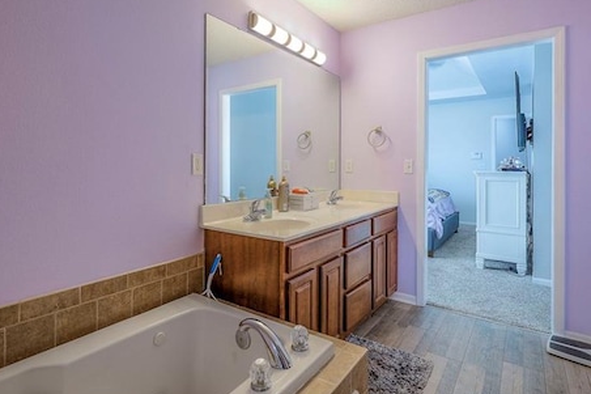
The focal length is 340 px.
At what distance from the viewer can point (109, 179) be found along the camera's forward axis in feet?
4.43

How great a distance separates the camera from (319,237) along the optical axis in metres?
1.88

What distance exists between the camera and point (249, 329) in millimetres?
1349

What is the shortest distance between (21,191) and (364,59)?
2.68 m

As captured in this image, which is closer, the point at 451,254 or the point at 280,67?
the point at 280,67

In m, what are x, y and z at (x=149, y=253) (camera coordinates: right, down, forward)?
(-0.67, 0.25, 1.54)

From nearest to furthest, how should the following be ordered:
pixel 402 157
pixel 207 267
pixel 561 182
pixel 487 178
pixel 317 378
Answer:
pixel 317 378, pixel 207 267, pixel 561 182, pixel 402 157, pixel 487 178

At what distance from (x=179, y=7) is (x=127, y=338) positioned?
1493 mm

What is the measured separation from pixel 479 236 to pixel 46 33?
4.15m

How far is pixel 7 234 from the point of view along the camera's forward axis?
1080 millimetres

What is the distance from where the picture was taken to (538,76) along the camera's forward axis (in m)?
3.14

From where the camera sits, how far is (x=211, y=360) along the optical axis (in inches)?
59.9

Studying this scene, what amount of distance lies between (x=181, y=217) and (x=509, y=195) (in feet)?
11.5

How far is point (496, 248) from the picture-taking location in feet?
12.5

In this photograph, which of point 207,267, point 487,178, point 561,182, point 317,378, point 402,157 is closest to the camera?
point 317,378

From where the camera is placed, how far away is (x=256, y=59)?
2124 millimetres

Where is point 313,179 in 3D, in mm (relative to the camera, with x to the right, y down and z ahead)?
(134, -151, 2788)

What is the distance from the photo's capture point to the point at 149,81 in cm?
147

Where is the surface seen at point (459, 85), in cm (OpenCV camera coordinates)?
(263, -182, 550)

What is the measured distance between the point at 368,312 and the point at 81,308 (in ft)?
5.95

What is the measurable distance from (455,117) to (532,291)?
4.09m

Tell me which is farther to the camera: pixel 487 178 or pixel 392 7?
pixel 487 178
